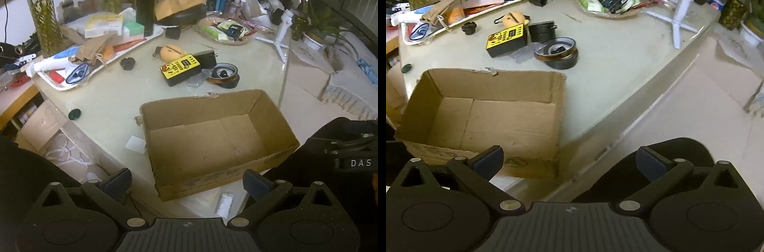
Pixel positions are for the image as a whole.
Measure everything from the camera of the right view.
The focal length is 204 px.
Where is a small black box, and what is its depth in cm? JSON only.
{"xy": [542, 30], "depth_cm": 40.8}
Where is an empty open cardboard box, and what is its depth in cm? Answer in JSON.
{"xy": [486, 115], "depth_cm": 31.4}
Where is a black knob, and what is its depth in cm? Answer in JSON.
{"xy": [468, 27], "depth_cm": 44.9}
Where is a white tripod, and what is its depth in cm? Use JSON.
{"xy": [682, 10], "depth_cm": 51.3}
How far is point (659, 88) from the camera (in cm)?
50.3
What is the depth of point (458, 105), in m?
0.32
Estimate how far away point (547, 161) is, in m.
0.21
